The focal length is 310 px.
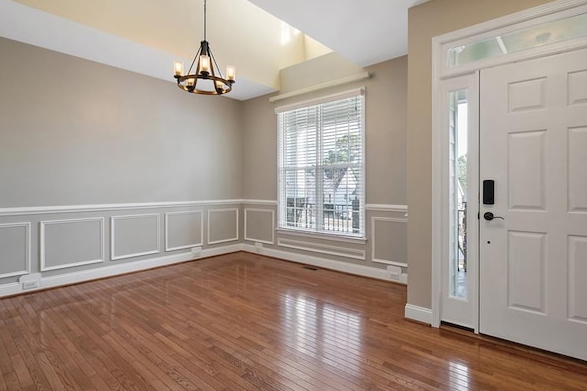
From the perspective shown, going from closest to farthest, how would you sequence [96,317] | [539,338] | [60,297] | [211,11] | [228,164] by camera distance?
[539,338] < [96,317] < [60,297] < [211,11] < [228,164]

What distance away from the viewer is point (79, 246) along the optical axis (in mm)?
4114

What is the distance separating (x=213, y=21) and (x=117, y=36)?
1.40 metres

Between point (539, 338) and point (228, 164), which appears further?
point (228, 164)

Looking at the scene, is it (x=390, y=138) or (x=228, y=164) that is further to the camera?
(x=228, y=164)

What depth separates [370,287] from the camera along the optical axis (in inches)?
150

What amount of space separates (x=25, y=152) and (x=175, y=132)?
1.91 metres

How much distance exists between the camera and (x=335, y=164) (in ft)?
15.3

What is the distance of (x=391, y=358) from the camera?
2187 mm

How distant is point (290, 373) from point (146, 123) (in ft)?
13.6

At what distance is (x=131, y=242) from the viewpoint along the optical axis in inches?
181

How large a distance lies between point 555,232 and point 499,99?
1.08m

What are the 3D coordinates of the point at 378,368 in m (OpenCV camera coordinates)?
(0.58, 1.18, 2.06)

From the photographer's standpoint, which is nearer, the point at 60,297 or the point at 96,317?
the point at 96,317

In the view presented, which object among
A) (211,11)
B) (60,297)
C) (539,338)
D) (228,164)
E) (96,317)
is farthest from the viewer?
(228,164)

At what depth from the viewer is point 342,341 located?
8.06ft

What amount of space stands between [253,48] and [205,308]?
12.8 ft

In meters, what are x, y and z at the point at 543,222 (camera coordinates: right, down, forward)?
(1.85, 0.20, 2.24)

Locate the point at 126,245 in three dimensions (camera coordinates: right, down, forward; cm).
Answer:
(-243, 73, 454)

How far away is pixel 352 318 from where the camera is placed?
2.90 m

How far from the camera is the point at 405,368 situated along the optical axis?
206 cm

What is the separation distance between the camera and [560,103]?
2.17 m

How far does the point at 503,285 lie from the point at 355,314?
50.8 inches
